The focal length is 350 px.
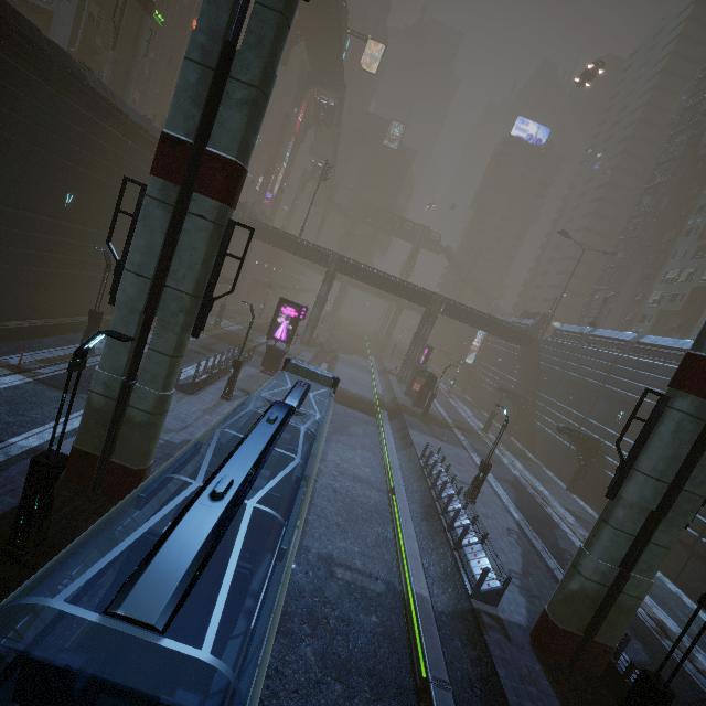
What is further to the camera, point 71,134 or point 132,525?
point 71,134

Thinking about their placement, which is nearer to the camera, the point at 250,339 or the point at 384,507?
the point at 384,507

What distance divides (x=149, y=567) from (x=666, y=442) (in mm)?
12537

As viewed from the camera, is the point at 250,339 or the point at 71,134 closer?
the point at 71,134

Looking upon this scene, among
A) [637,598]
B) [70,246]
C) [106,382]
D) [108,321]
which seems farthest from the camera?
[108,321]

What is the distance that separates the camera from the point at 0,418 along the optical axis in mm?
11906

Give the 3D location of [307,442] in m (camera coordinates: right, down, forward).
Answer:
(-1.67, 3.29, 12.91)

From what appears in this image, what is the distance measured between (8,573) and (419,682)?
10.4m

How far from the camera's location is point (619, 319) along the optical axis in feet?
169

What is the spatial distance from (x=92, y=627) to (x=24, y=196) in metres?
21.0

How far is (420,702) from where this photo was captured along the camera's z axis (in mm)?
9383

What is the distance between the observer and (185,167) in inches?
353

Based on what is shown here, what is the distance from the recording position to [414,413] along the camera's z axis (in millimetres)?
33781

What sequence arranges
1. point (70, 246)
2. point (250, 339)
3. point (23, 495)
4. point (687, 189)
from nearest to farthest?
point (23, 495) < point (70, 246) < point (250, 339) < point (687, 189)

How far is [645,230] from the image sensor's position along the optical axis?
50.0 metres

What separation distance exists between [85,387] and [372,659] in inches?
610

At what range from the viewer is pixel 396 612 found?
11922mm

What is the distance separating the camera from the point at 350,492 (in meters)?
18.0

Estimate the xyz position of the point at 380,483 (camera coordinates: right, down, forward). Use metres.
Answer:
(1.54, 7.45, 20.12)

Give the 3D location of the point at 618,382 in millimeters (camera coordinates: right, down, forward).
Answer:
(21572, 2377, 28703)

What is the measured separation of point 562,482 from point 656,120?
76.0 m

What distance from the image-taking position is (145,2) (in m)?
24.8

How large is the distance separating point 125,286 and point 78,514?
20.7 ft
